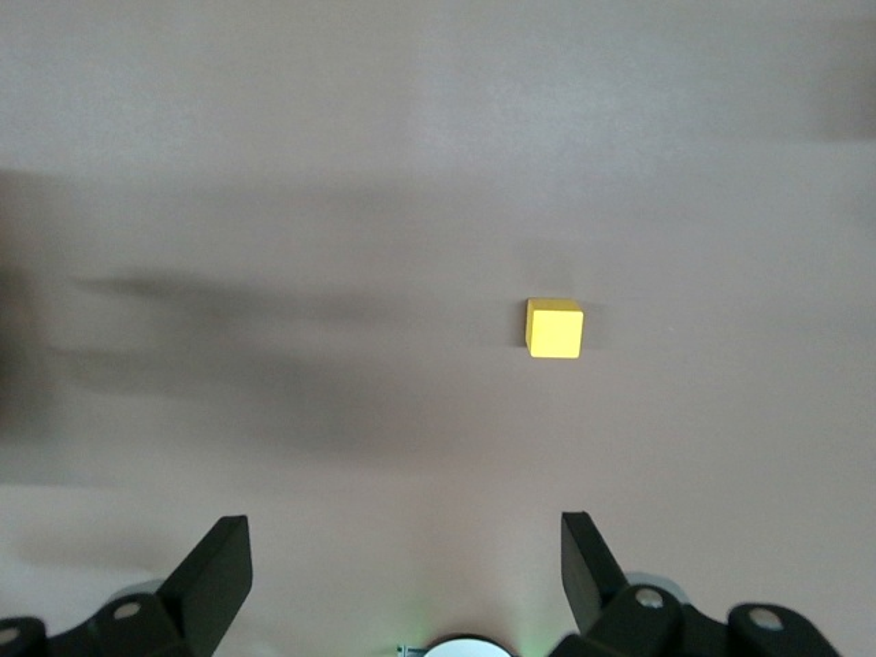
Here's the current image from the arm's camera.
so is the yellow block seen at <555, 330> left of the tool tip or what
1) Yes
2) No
2
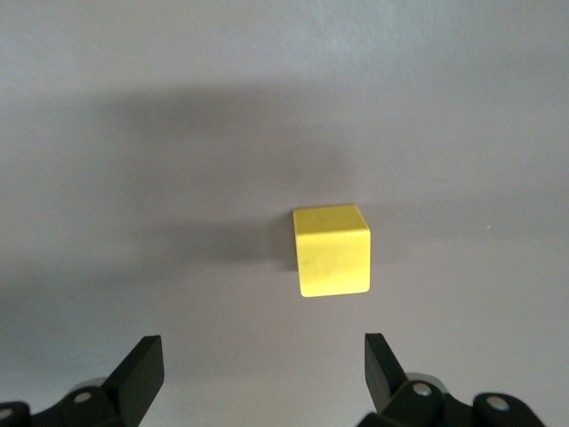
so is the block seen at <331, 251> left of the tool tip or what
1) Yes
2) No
2
